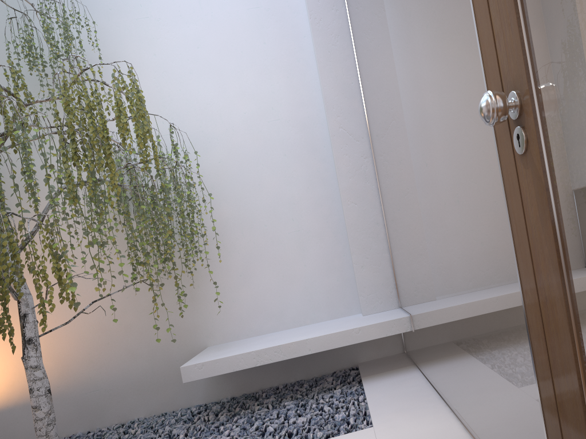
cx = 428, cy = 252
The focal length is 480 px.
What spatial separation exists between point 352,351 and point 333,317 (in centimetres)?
31

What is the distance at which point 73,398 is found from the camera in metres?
3.44

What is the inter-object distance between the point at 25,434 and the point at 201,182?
215 centimetres

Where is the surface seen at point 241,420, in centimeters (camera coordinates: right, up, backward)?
(-113, -104, -297)

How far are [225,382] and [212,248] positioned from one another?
40.1 inches

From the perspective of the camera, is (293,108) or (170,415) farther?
(293,108)

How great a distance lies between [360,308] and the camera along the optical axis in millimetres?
3844

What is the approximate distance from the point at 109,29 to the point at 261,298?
226cm

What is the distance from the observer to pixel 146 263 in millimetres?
2849

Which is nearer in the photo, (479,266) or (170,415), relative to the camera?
(479,266)

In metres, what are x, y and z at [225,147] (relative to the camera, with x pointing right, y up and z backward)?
(-1.56, 0.79, -3.66)

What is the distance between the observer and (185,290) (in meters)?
3.59

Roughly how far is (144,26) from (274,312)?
2.34 m

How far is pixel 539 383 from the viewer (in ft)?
3.83

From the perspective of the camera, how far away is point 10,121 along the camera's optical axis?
2.30 meters

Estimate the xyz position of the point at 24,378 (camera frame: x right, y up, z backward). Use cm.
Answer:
(-282, -89, -338)

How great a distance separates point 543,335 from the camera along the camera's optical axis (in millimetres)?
1088

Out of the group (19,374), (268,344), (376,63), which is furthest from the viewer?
(19,374)

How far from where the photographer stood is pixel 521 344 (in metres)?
1.27

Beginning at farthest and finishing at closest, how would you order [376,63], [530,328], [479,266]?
[376,63] > [479,266] > [530,328]

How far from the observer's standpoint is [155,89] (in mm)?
3566

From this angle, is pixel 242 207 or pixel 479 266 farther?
pixel 242 207

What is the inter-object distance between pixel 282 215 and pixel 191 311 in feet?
3.17
